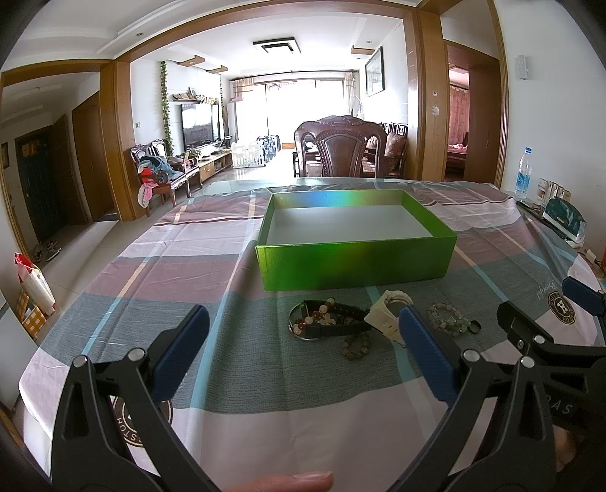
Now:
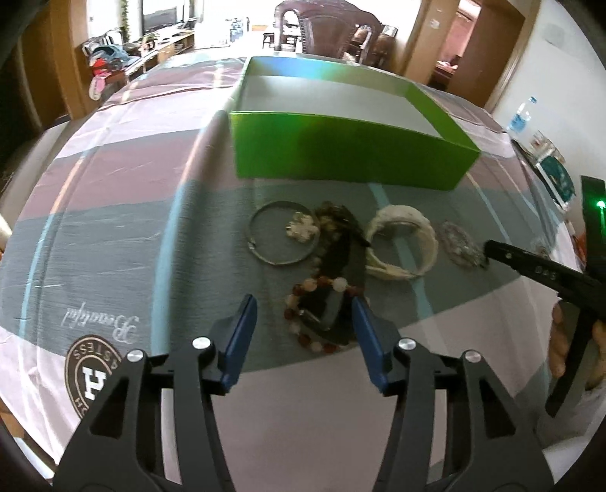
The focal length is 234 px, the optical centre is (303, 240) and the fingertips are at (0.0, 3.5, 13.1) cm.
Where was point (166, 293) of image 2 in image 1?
[210, 360]
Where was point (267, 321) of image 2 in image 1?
[281, 381]
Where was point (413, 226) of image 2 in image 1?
[401, 303]
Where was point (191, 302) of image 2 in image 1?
[227, 367]
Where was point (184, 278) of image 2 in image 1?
[225, 351]
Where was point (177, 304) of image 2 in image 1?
[217, 367]
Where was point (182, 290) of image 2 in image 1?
[222, 358]
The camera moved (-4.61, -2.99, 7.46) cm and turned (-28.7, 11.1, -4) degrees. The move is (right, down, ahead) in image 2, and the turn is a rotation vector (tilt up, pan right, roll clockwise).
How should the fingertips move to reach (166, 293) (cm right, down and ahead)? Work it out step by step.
Match in image 1: (210, 360)
Lens distortion: too large to triangulate
Depth by eye: about 13.3 cm
Right of the camera: about -9.1 cm
Down from the camera: about 3.5 cm
Offset = (right, down, depth) - fingertips = (-9.1, 3.5, 13.3) - (0.0, 3.5, 13.1) = (-9.1, 0.0, 0.2) cm
Between the fingers? no
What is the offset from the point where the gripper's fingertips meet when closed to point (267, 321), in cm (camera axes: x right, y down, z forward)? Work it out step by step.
Match in image 1: (281, 381)
Lens distortion: too large to triangulate
Depth by eye: about 15.1 cm
Right of the camera: about -2.4 cm
Down from the camera: about 5.5 cm
Offset = (right, down, depth) - fingertips = (-2.4, 5.5, 15.1) - (0.0, 3.5, 13.1) = (-2.4, 2.0, 2.0) cm
Between the fingers? no
